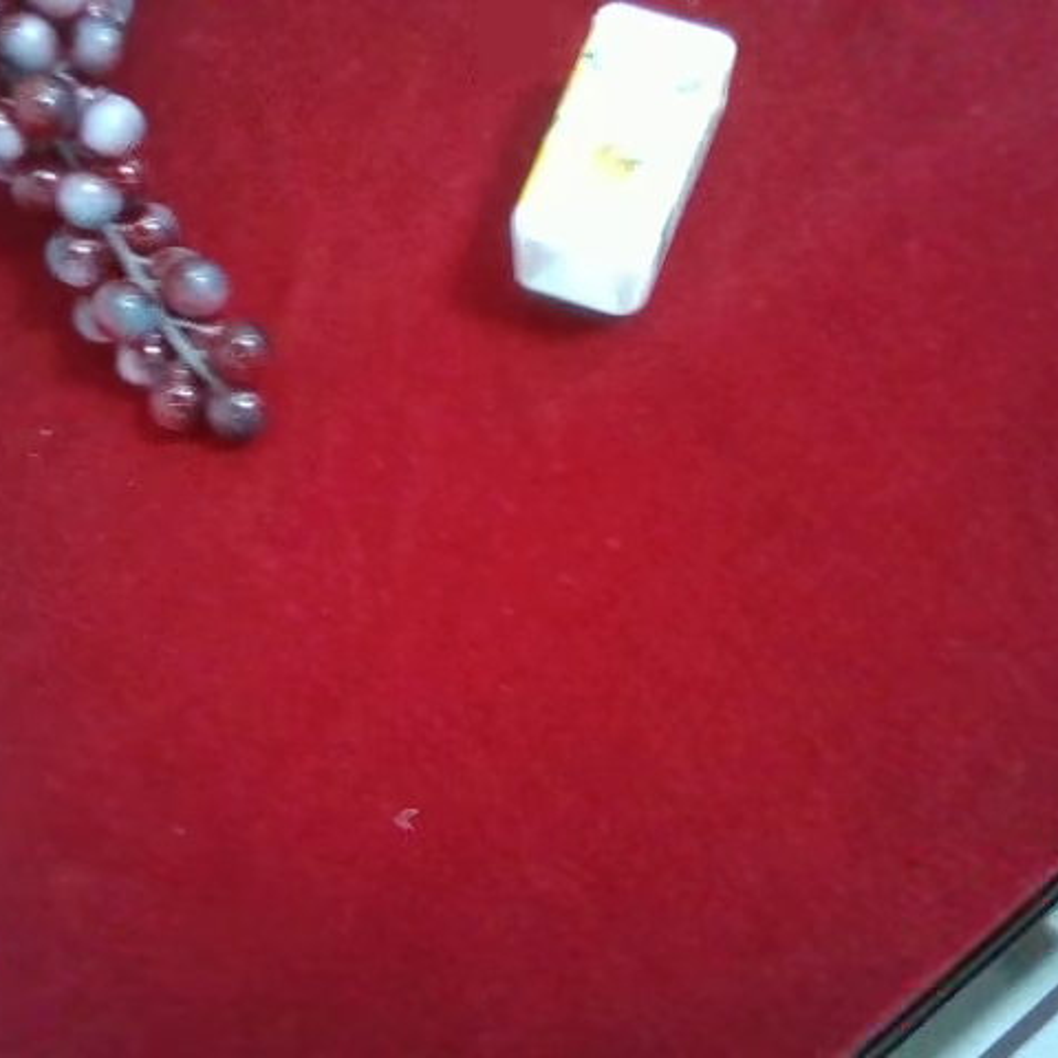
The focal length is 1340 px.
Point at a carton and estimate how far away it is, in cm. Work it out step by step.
Pixel: (624, 157)
Edge pixels: (546, 130), (691, 188)
Size in the image = √((691 − 546)² + (188 − 130)²) = 156 px
True size ≈ 4.6 cm
Distance = focal length × true size ÷ size in the image = 1340 × 4.6 ÷ 156 = 39.5 cm
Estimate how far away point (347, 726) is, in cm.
39.4
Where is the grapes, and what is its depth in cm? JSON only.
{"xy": [95, 212], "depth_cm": 40.5}
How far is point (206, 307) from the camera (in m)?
0.411
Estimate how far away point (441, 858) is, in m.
0.381
